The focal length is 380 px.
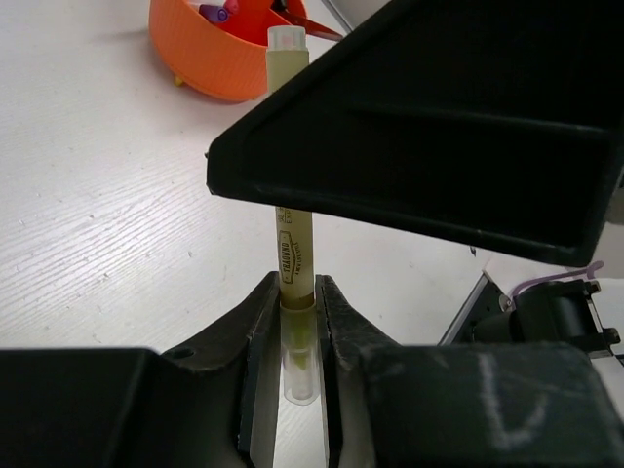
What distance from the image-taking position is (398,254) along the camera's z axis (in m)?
0.467

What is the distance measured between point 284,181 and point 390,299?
1.198 ft

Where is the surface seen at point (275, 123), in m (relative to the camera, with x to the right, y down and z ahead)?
(-0.009, -0.026, 0.085)

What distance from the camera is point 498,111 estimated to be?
0.074 metres

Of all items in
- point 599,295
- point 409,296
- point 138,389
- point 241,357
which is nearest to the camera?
point 138,389

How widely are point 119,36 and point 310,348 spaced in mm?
406

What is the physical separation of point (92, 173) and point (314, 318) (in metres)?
0.278

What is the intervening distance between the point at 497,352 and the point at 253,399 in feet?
0.165

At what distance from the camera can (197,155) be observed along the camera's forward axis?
0.378 metres

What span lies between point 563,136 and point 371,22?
0.043m

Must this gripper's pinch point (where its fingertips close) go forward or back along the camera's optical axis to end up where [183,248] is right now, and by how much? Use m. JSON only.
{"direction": "forward", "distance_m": 0.183}

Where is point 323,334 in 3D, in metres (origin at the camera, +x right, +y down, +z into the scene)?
(0.002, 0.022, 0.088)

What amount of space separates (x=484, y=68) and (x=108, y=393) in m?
0.081

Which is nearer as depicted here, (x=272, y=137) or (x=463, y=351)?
(x=463, y=351)

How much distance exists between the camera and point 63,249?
28.5 centimetres

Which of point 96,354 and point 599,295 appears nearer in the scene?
point 96,354

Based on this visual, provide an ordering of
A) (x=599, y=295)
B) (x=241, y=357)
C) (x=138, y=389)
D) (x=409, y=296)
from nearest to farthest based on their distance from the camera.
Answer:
1. (x=138, y=389)
2. (x=241, y=357)
3. (x=599, y=295)
4. (x=409, y=296)

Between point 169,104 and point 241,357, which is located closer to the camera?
point 241,357

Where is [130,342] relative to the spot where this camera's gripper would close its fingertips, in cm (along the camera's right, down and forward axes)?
(-13.2, 6.1, 13.3)

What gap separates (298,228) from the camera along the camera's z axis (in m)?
0.116

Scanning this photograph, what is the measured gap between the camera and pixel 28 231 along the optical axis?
0.912ft

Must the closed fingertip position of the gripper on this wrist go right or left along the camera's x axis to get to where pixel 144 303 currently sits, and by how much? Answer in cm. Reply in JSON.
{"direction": "left", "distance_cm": 12.8}

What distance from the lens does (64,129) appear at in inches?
12.65

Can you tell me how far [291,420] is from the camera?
31.9 centimetres

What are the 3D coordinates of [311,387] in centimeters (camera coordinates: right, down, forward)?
(-0.1, 5.3, 13.7)

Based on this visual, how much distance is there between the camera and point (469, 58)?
75 millimetres

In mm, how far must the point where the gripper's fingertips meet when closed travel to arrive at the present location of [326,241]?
269
